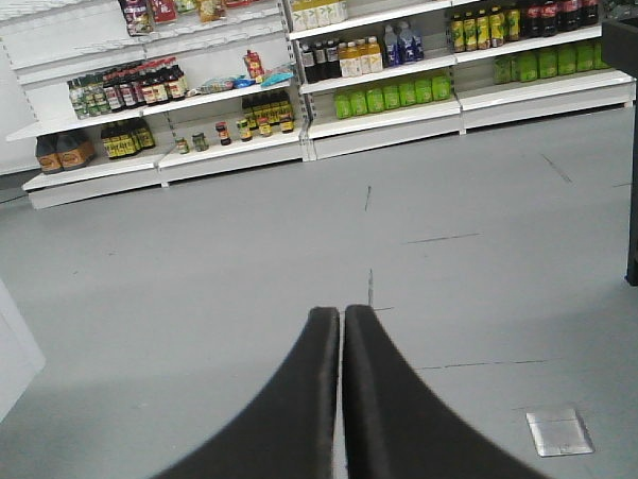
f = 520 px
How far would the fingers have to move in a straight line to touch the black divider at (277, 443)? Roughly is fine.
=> Estimated at 5 cm.
